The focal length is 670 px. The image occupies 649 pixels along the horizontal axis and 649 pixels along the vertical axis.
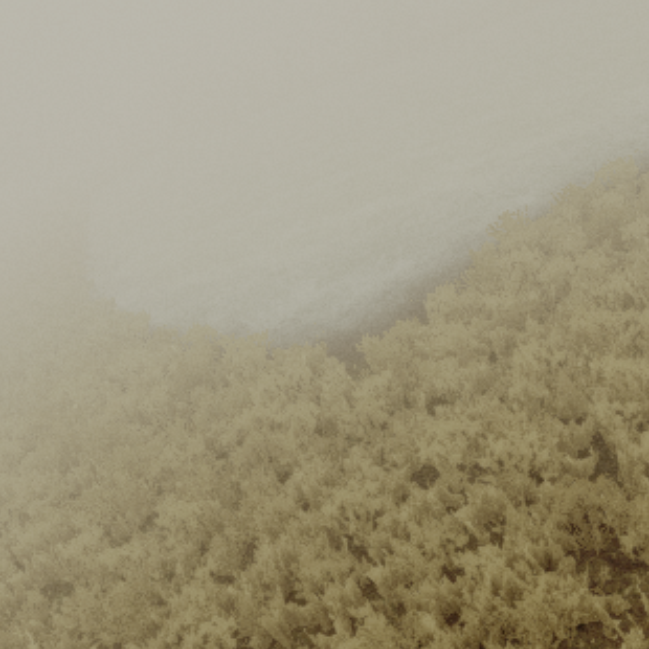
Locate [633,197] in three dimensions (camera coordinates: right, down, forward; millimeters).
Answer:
(4958, -2082, 10742)

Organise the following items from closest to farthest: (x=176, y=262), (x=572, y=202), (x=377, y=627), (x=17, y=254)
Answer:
(x=377, y=627) → (x=572, y=202) → (x=176, y=262) → (x=17, y=254)

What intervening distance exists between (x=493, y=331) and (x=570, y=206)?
11.6 feet

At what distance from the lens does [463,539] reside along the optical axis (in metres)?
5.96

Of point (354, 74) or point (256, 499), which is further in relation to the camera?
point (354, 74)

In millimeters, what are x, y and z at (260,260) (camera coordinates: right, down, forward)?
(-1733, -1777, 17802)

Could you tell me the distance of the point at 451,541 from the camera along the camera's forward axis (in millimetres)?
6423

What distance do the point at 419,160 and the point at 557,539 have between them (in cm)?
1743

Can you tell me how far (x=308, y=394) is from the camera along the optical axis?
9036mm

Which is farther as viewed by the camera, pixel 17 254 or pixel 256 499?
pixel 17 254

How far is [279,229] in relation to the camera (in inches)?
802

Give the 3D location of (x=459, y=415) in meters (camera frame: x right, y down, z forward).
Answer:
(1.40, 0.92, 7.18)

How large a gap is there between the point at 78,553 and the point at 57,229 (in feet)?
98.2

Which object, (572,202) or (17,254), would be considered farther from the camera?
(17,254)

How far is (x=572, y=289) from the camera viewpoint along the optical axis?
8.61 m

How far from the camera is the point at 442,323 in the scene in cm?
944

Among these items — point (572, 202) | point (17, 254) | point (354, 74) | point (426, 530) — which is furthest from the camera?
point (354, 74)

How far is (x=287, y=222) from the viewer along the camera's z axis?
20.7m
